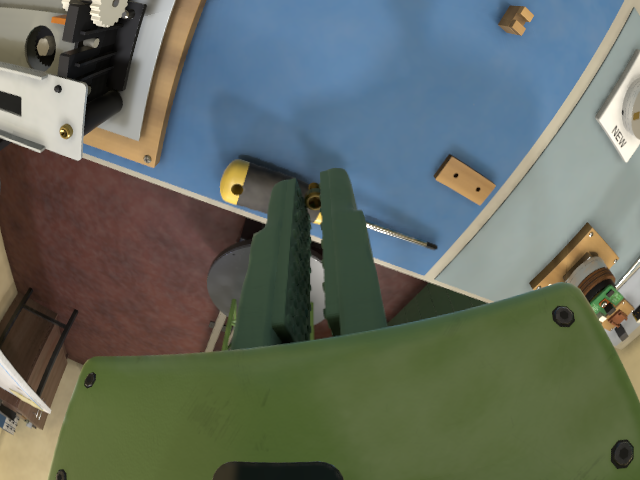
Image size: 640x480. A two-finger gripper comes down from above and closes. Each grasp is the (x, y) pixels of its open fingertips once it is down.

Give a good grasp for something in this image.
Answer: [[495, 5], [526, 33]]

